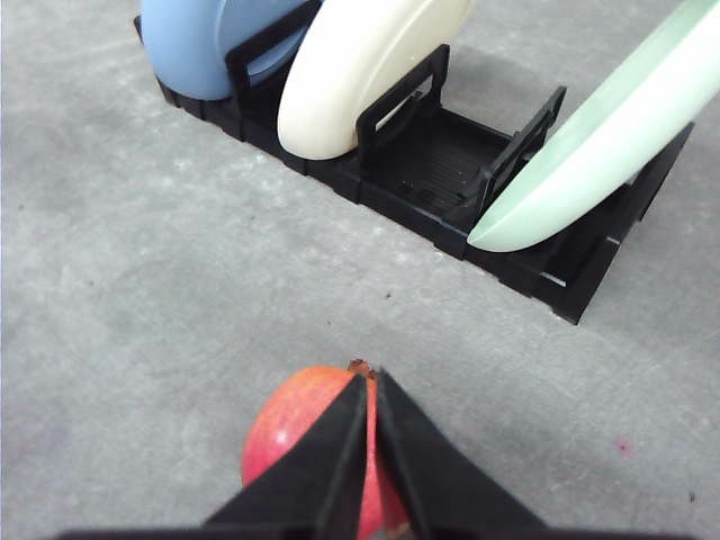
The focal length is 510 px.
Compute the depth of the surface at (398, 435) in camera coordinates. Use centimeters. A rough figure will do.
9 cm
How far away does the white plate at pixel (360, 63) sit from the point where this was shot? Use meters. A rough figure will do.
0.28 m
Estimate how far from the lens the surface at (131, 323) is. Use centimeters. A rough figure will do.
33 cm
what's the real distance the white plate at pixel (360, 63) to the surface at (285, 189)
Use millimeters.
145 mm
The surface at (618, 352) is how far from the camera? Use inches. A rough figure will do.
12 in
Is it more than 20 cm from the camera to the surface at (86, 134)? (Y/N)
Y
